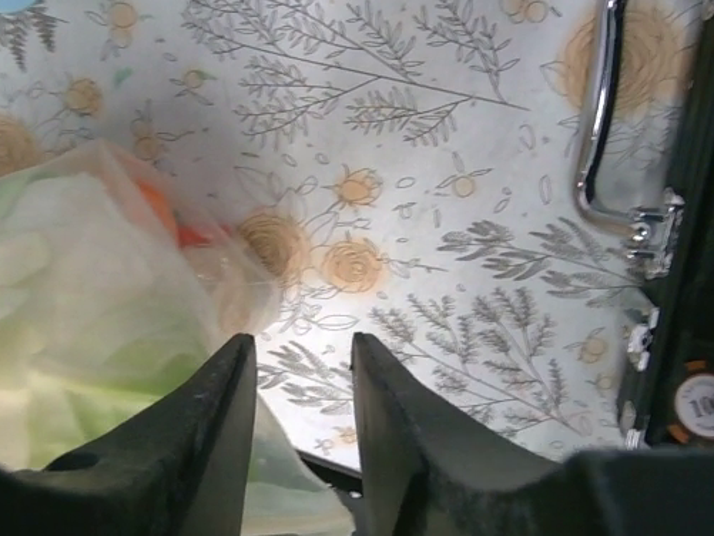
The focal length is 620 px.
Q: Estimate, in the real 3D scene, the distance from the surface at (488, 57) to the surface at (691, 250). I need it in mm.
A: about 109mm
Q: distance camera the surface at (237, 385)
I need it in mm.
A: about 110mm
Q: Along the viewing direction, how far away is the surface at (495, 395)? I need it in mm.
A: about 315mm
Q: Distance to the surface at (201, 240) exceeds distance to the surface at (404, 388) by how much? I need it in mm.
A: about 185mm
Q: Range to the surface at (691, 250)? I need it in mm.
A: about 240mm
